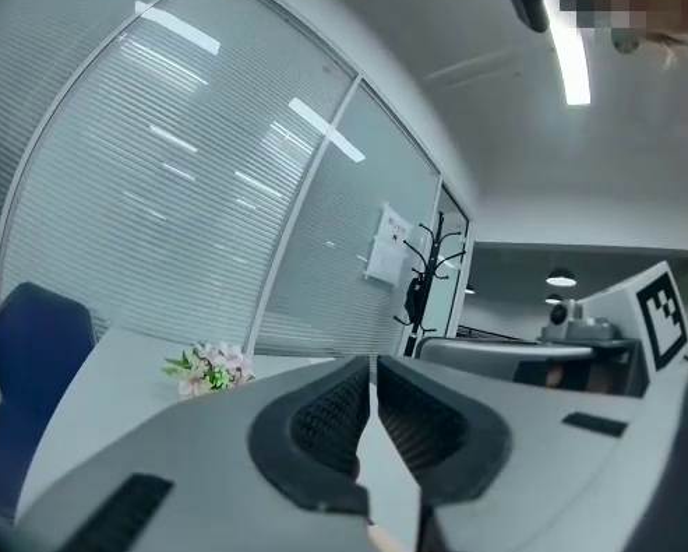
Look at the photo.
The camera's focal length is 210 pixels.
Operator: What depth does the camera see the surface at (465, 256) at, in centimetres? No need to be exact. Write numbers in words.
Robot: two hundred fourteen centimetres
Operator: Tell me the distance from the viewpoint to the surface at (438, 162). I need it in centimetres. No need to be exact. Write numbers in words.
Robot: one hundred fifty-six centimetres
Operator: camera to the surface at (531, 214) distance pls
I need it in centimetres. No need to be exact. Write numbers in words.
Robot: one hundred seventy centimetres
